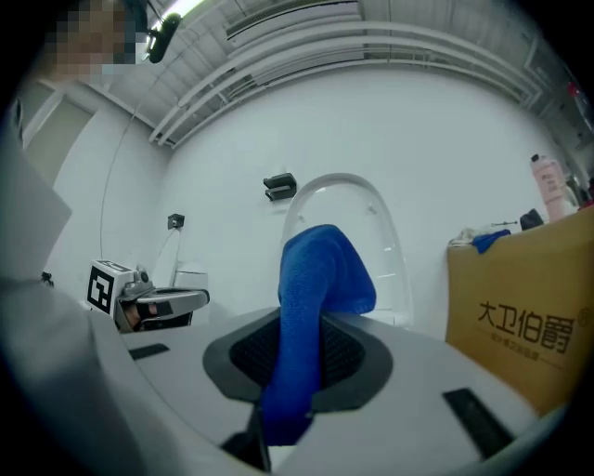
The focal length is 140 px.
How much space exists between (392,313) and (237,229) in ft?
2.901

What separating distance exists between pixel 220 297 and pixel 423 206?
1258 mm

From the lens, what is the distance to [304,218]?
1.719 feet

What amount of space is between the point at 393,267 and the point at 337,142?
763mm

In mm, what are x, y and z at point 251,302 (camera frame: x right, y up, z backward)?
(-268, -357, -723)

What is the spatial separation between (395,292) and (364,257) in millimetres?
135

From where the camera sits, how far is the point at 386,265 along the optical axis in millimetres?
368

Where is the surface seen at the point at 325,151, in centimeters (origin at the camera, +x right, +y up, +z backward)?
(15.2, 52.3, -74.7)

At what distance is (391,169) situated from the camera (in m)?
0.604

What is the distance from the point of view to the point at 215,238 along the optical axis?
90.7 centimetres

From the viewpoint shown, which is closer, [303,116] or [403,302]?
[403,302]

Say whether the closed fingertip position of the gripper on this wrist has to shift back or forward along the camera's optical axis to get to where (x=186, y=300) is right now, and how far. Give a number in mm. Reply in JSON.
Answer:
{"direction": "forward", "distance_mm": 49}

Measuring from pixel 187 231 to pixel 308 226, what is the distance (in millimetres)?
1175

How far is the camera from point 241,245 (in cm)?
81.3

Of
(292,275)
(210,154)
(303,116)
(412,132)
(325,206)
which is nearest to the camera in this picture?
(292,275)

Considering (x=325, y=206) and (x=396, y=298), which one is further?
(x=325, y=206)

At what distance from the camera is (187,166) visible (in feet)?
4.338

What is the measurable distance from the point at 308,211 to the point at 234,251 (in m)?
0.565

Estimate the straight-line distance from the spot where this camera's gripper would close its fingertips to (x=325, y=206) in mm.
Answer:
451

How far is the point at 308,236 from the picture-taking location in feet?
0.382

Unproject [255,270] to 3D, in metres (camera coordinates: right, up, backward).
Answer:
(-0.245, -0.173, -0.749)

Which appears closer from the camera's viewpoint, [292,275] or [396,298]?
[292,275]

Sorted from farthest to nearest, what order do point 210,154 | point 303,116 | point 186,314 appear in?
point 210,154, point 303,116, point 186,314

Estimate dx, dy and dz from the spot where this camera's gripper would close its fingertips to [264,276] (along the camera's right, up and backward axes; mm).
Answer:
(-185, -149, -619)

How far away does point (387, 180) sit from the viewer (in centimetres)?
60.3

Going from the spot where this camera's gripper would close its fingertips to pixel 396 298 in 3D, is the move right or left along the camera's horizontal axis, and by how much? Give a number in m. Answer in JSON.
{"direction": "right", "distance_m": 0.274}

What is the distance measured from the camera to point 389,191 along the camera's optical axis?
593 mm
